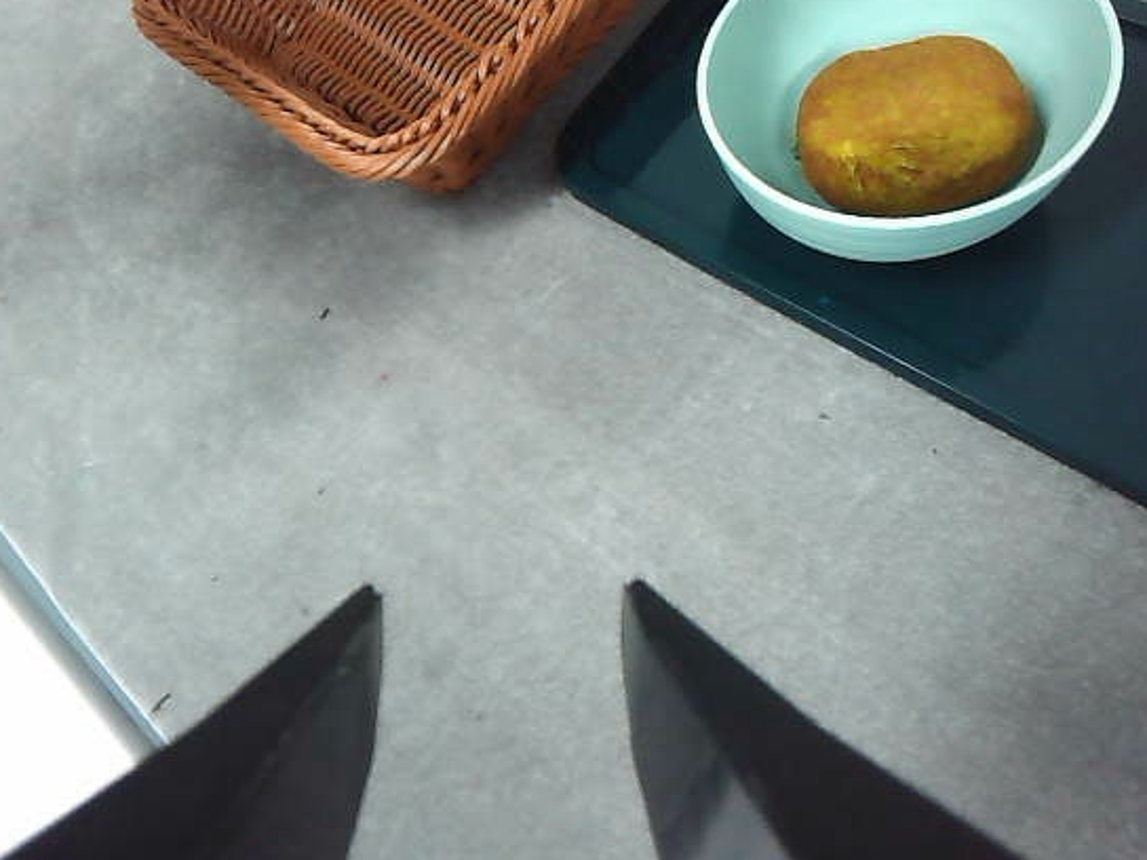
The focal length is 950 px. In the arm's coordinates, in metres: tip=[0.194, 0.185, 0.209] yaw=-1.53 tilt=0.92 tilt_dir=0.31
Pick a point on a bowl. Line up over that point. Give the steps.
Bowl: pixel (760, 135)
Spot straight below the gripper: (705, 785)
Error right in the image ≈ 0.044 m
Error up in the image ≈ 0.205 m
Image right, in the arm's axes = (cos(yaw), sin(yaw)) = (cos(-1.53), sin(-1.53)) = (0.041, -0.999)
Image up, in the arm's axes = (-sin(yaw), cos(yaw)) = (0.999, 0.041)
Move = error right × image right + error up × image up = 0.044 × (0.041, -0.999) + 0.205 × (0.999, 0.041) = (0.207, -0.036) m
Goal = tip + move = (0.194, 0.185) + (0.207, -0.036) = (0.401, 0.149) m
Length of the move = √(0.207² + (-0.036)²) = 0.210 m
Lined up to begin with (within 0.02 m)? 0.210 ≥ 0.02, so no
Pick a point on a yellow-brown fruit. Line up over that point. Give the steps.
Yellow-brown fruit: pixel (916, 123)
Spot straight below the gripper: (705, 785)
Error right in the image ≈ 0.089 m
Error up in the image ≈ 0.180 m
Image right, in the arm's axes = (cos(yaw), sin(yaw)) = (cos(-1.53), sin(-1.53)) = (0.041, -0.999)
Image up, in the arm's axes = (-sin(yaw), cos(yaw)) = (0.999, 0.041)
Move = error right × image right + error up × image up = 0.089 × (0.041, -0.999) + 0.180 × (0.999, 0.041) = (0.183, -0.082) m
Goal = tip + move = (0.194, 0.185) + (0.183, -0.082) = (0.377, 0.103) m
Length of the move = √(0.183² + (-0.082)²) = 0.201 m
Lined up to begin with (within 0.02 m)? 0.201 ≥ 0.02, so no
